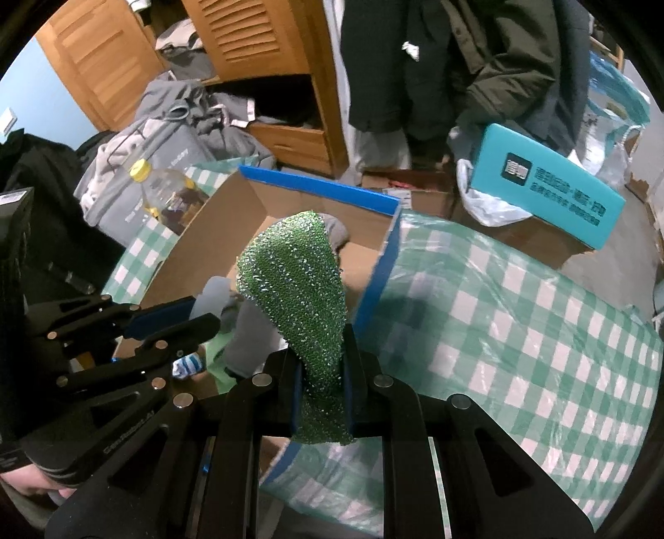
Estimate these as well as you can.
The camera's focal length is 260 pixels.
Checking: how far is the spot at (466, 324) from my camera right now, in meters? 0.264m
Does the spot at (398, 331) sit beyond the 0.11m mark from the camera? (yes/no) yes
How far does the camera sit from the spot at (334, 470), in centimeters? 21.4cm
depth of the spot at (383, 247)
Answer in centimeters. 20.7cm
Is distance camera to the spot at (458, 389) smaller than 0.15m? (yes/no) no
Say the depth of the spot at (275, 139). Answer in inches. 33.3in
